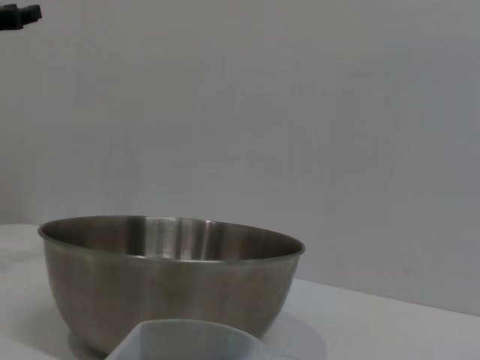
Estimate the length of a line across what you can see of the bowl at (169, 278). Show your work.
Real size ≈ 19.9 cm
Edge pixels: (52, 289), (297, 264)
Apparent size = √((297 − 52)² + (289 − 264)²) = 246 px
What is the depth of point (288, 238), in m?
0.457
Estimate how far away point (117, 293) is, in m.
0.326
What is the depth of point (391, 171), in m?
0.594
